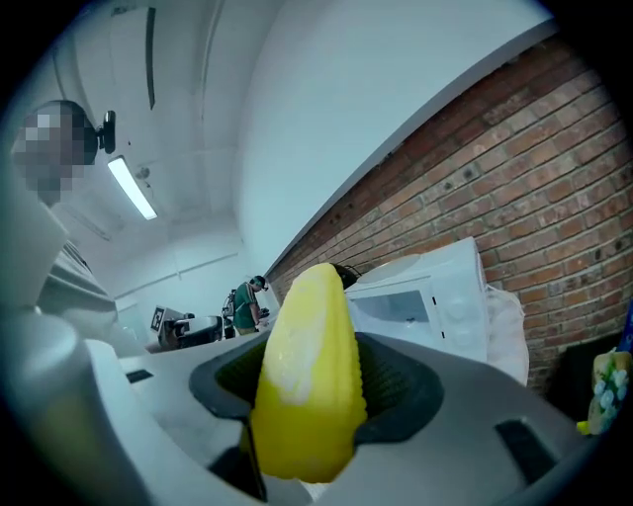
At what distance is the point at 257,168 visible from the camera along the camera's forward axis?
1.241 m

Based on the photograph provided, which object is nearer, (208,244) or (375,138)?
(375,138)

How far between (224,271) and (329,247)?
8.040ft

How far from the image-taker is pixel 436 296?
0.914 ft

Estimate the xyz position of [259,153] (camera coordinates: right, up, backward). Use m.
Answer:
(-0.500, 0.905, -1.124)

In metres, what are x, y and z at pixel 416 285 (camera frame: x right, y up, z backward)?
(0.242, -0.070, -0.318)

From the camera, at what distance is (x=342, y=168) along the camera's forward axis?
0.573m

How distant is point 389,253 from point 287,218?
75.1 centimetres

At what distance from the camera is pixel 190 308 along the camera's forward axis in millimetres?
2117

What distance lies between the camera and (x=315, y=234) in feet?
3.654

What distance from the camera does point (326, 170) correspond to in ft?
2.116

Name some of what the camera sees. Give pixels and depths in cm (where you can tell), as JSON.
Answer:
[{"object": "corn", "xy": [307, 385], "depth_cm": 6.0}, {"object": "microwave", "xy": [420, 306]}]

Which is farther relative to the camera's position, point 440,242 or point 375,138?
point 440,242

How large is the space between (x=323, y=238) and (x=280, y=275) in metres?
1.237

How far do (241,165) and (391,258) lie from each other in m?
1.932

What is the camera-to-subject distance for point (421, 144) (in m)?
0.400

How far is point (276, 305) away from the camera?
273.0 cm

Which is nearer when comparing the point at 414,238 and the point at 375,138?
the point at 375,138
